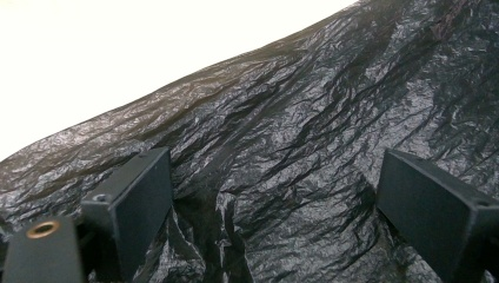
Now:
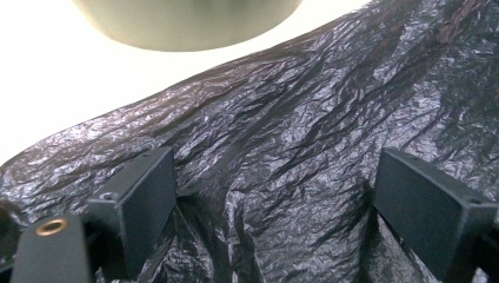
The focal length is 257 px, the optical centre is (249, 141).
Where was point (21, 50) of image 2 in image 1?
out of view
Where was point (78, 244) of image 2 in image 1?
on the gripper
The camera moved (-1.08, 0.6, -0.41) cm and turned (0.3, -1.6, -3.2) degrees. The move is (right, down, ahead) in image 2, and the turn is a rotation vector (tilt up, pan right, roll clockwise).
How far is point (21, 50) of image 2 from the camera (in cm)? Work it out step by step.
Same point in image 1: out of view, so can't triangulate
Estimated depth ≈ 14.3 cm
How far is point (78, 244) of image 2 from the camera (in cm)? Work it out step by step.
Same point in image 1: it moves with the camera, so can't triangulate
Estimated depth ≈ 5.1 cm
